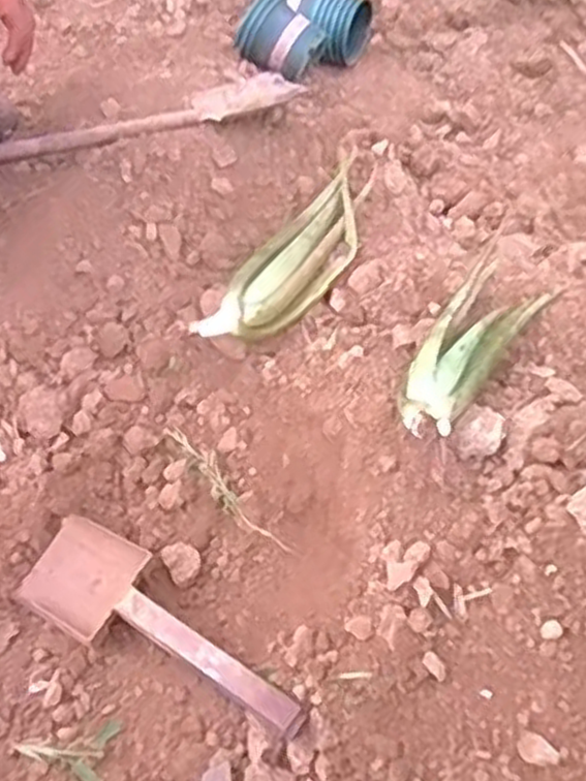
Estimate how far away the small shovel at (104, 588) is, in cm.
67.3
